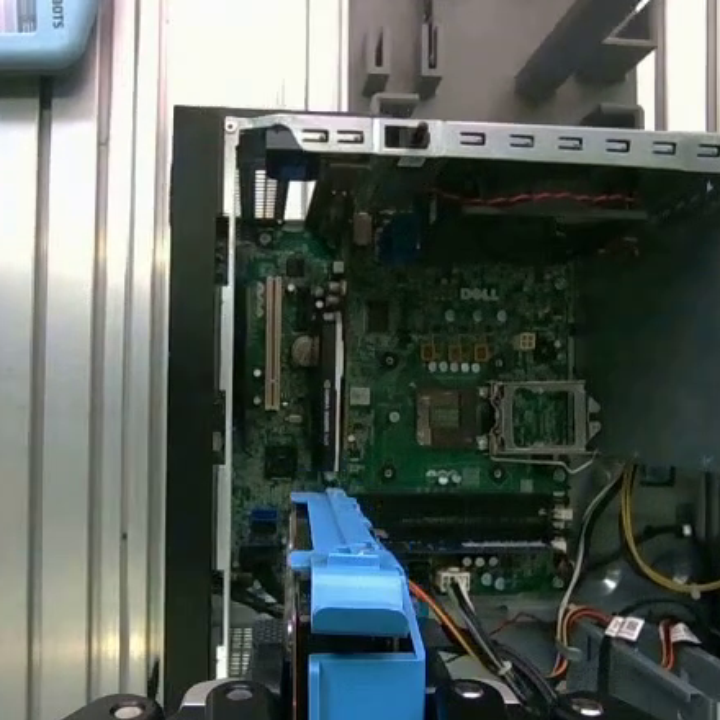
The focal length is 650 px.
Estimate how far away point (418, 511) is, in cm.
42.7
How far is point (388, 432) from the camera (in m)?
0.432
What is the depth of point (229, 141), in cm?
27.7
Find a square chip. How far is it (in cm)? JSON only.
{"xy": [444, 409], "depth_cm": 43.3}
